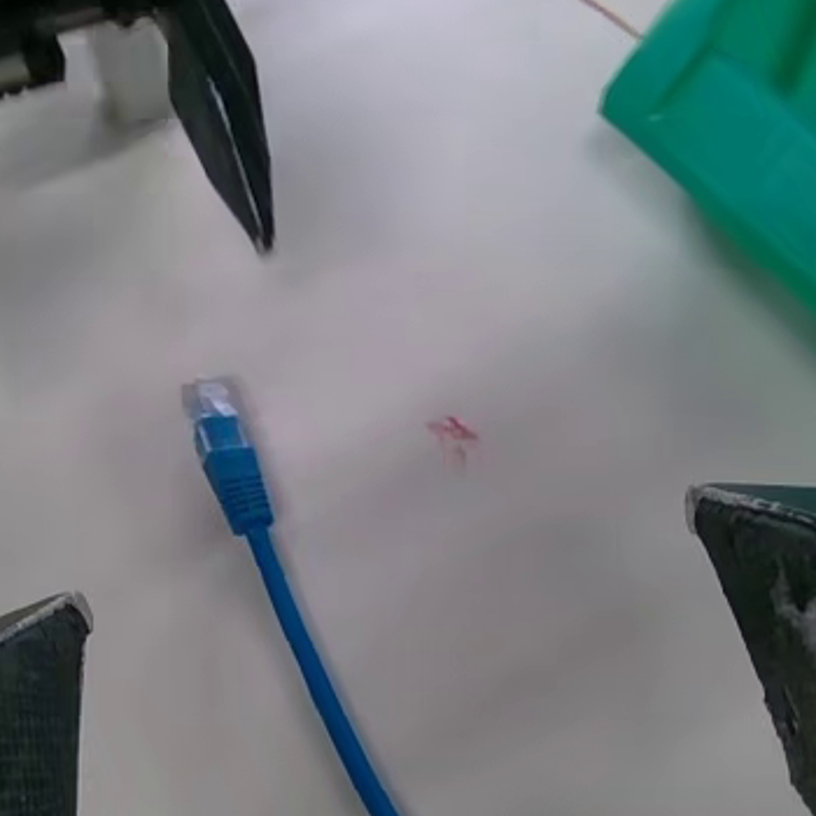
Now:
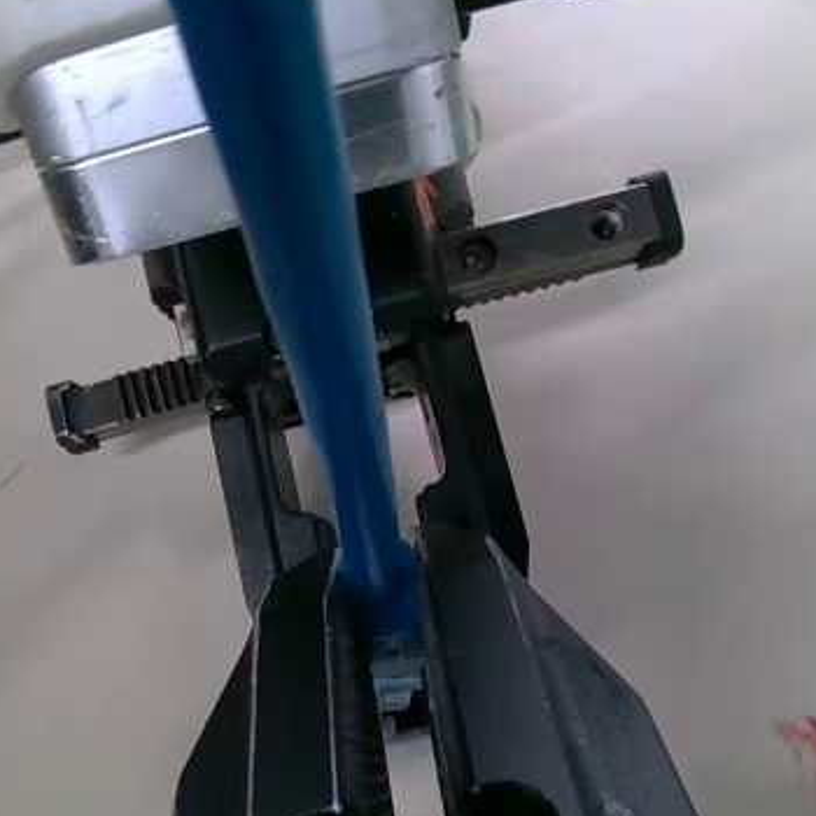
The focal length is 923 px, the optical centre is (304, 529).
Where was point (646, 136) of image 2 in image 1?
[310, 37]
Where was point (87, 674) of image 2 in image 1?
out of view
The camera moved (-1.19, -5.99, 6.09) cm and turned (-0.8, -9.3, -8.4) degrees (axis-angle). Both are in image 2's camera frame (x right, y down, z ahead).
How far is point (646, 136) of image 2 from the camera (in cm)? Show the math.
Match in image 1: (310, 37)
Lens distortion: small
Without the rotation = (310, 37) rotated by (0.8, 9.3, 8.4) degrees = (537, 27)
Shift in x = 537 - 646 = -109 px
Pixels from centre = 537 - 304 = 233 px
Depth = (focal length * move right - pixels from centre * move ahead) / shift = (923 * (-1.19) - 233 * 6.09) / (-109) = (-1098.37 - 1418.97) / (-109) = -2517.34 / (-109) = 23.1 cm
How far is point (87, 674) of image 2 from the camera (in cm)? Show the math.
Match in image 1: out of view, so can't triangulate
Depth ≈ 19.0 cm
